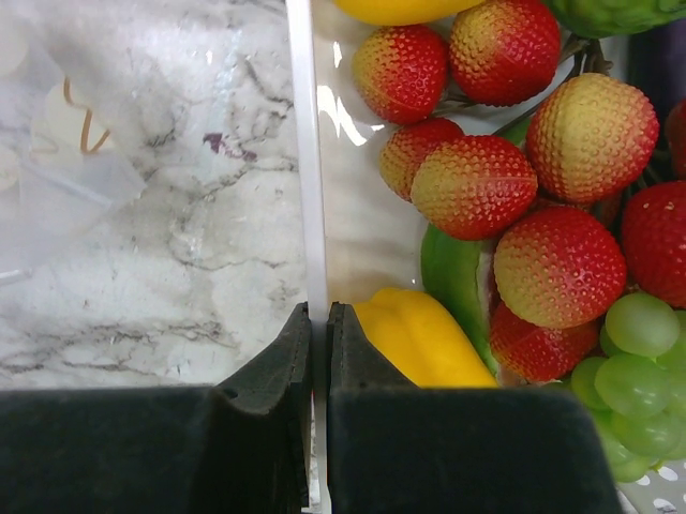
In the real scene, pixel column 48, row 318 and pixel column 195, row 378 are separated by 8.0 cm, point to point.
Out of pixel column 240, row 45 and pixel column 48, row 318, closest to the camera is pixel column 240, row 45.
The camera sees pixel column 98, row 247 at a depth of 20.4 cm.
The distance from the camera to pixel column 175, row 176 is 19.7 cm.
